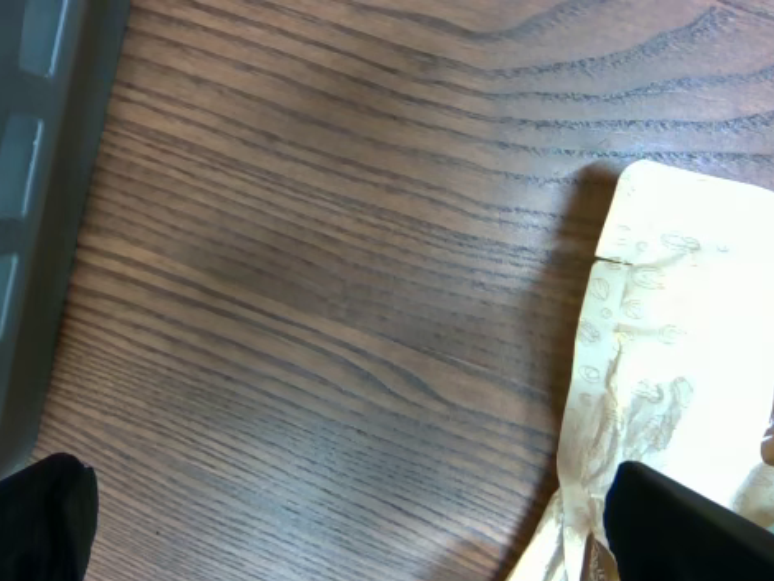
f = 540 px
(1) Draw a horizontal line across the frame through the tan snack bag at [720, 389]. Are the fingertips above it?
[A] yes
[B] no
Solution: B
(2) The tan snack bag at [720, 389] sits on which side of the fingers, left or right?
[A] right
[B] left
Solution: A
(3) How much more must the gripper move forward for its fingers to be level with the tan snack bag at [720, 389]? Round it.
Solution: 0.03 m
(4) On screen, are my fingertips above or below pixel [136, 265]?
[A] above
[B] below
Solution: B
